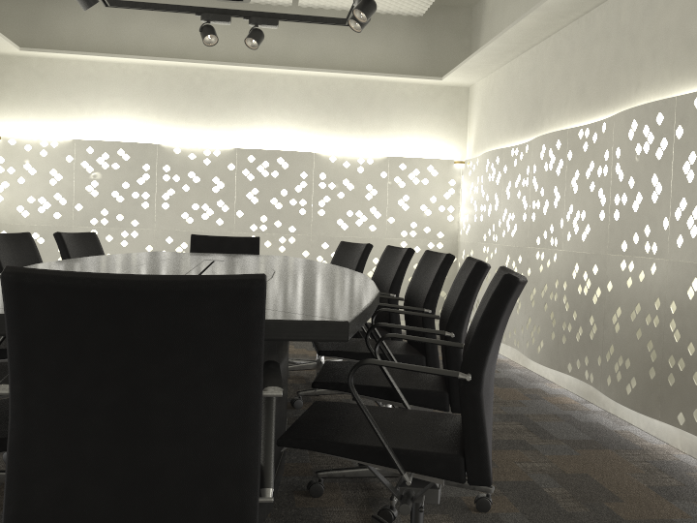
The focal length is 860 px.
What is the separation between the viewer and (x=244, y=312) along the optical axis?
1.43m

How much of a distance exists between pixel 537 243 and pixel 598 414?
131 centimetres

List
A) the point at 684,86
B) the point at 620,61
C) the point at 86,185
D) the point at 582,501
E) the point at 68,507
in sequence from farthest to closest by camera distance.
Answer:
the point at 86,185 > the point at 620,61 > the point at 684,86 > the point at 582,501 > the point at 68,507

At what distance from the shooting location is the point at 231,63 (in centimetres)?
657

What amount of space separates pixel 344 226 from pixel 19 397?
5558 mm

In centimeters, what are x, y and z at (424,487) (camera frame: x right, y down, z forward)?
(17, 50, 189)

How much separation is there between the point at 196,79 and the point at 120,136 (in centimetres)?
72

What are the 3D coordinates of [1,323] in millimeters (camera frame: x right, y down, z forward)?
(-628, 113, 1599)

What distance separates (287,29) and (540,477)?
4.82m

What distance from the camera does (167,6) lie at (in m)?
5.13

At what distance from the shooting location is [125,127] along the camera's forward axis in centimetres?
674

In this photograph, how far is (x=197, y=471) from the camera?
1460 mm

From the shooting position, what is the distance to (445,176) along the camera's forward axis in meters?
6.87

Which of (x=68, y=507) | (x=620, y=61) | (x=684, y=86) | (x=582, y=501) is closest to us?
(x=68, y=507)

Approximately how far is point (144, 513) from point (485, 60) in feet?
16.3

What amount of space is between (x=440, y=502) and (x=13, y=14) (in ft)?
18.1

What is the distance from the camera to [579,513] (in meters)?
2.56

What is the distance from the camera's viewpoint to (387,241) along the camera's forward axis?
6.86 meters

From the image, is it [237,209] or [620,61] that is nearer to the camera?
[620,61]

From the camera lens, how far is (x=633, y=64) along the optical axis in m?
3.91

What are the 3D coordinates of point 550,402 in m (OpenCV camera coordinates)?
(1.01, 0.71, 4.24)

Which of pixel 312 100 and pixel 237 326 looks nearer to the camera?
pixel 237 326

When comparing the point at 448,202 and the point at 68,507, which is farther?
the point at 448,202
